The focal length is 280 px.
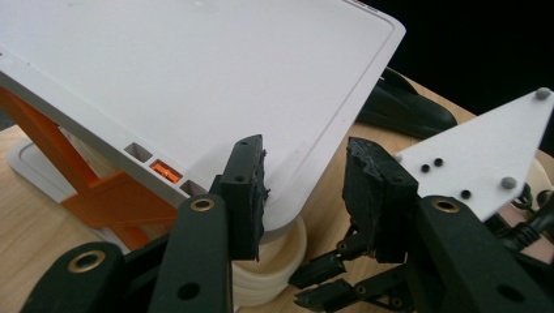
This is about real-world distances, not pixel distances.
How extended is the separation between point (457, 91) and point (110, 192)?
0.819 m

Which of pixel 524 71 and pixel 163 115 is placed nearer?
pixel 163 115

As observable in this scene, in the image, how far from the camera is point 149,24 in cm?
16.4

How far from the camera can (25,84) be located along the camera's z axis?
116mm

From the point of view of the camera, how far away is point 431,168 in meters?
0.153

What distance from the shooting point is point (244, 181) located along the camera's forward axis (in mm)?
74

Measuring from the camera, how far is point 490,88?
2.233 feet

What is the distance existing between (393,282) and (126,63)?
19.9cm

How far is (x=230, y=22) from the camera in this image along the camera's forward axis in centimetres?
18.5

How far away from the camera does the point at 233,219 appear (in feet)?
0.247

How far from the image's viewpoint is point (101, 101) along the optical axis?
0.405 feet

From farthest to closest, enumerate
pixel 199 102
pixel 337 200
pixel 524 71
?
pixel 524 71
pixel 337 200
pixel 199 102

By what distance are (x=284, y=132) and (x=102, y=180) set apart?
0.098m

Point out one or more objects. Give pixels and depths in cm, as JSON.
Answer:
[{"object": "cream curve", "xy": [275, 268], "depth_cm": 20.7}]

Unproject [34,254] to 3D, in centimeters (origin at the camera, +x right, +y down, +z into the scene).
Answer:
(-19.5, 7.9, 22.6)

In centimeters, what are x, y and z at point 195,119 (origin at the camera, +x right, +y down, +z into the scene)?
(-3.7, -1.7, 12.9)

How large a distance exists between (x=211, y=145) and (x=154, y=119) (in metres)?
0.028
